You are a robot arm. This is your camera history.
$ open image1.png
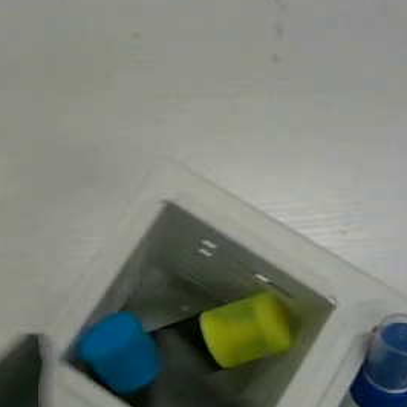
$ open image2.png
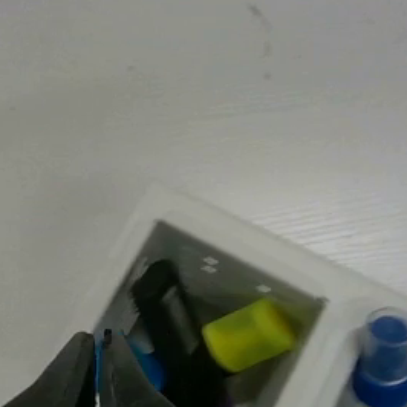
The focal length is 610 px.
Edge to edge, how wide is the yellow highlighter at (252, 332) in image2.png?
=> 1.0 in
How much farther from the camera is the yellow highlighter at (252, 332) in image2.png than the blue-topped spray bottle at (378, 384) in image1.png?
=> 1.7 in
